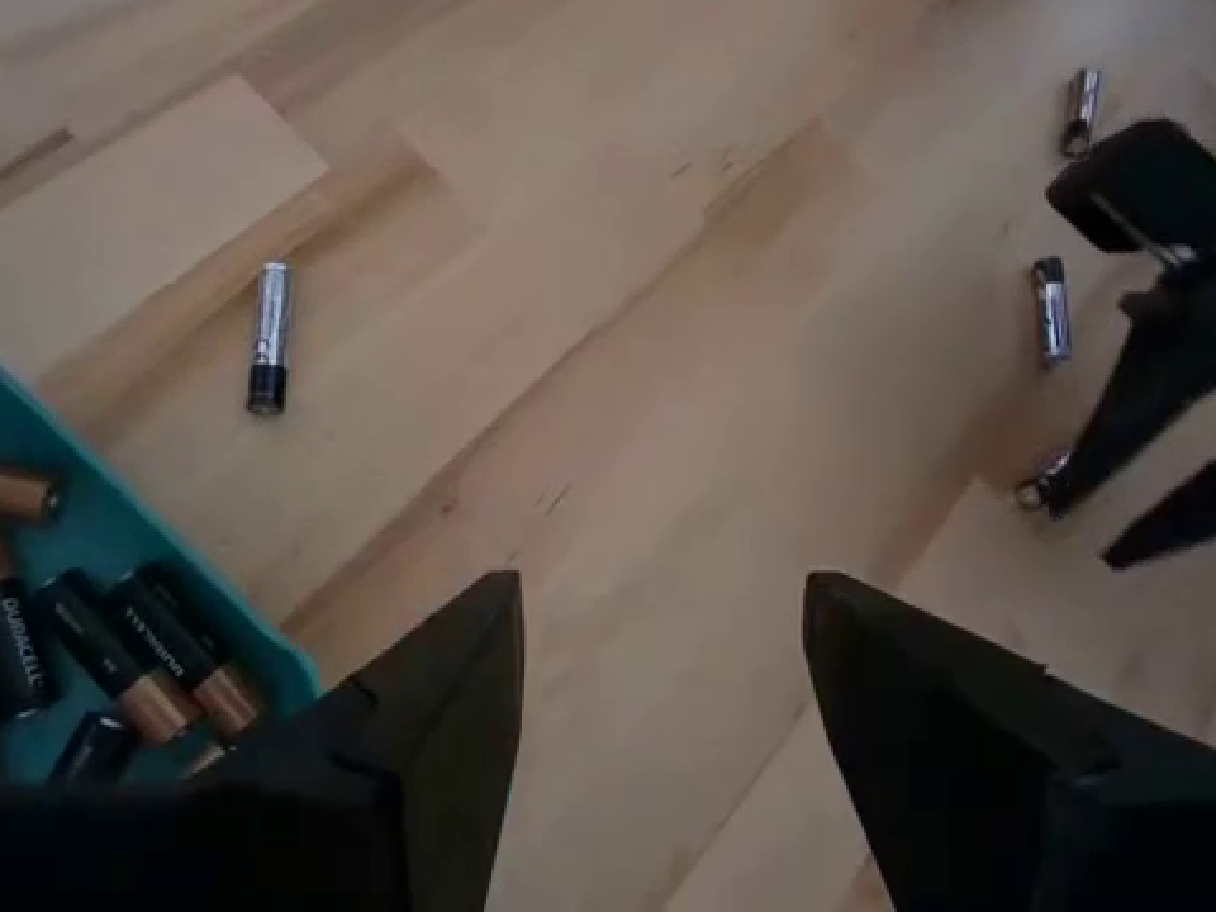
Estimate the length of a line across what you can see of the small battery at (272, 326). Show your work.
Real size ≈ 4.5 cm
Edge pixels: (265, 414), (278, 263)
Apparent size = √((278 − 265)² + (414 − 263)²) = 152 px
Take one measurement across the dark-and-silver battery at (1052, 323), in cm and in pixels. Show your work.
Real size ≈ 4.3 cm
Edge pixels: (1046, 260), (1057, 363)
Apparent size = √((1057 − 1046)² + (363 − 260)²) = 104 px
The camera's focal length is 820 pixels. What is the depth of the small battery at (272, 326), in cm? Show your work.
Depth = focal length × real size / apparent size = 820 × 4.5 / 152 = 24.3 cm
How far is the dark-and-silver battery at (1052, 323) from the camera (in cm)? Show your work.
Depth = focal length × real size / apparent size = 820 × 4.3 / 104 = 33.9 cm
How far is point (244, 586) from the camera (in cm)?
22.5
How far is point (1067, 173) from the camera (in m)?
0.256
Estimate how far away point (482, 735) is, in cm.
8.1
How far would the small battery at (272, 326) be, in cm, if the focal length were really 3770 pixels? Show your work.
Depth = focal length × real size / apparent size = 3770 × 4.5 / 152 = 111.6 cm
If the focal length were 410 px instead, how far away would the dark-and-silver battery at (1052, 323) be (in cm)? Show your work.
Depth = focal length × real size / apparent size = 410 × 4.3 / 104 = 17.0 cm
